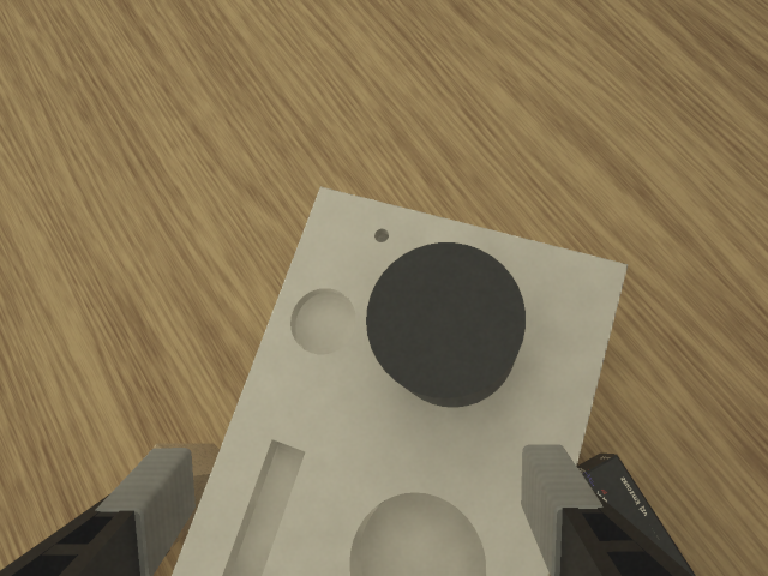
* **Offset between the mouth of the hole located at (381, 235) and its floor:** 0.6 cm
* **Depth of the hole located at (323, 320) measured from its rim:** 0.7 cm
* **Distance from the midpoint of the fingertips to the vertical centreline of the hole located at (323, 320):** 6.9 cm
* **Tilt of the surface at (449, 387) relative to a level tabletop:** 0°
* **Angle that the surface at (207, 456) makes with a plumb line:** 0°
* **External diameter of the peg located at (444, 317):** 5.3 cm
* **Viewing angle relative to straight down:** 18°
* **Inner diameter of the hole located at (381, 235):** 0.7 cm
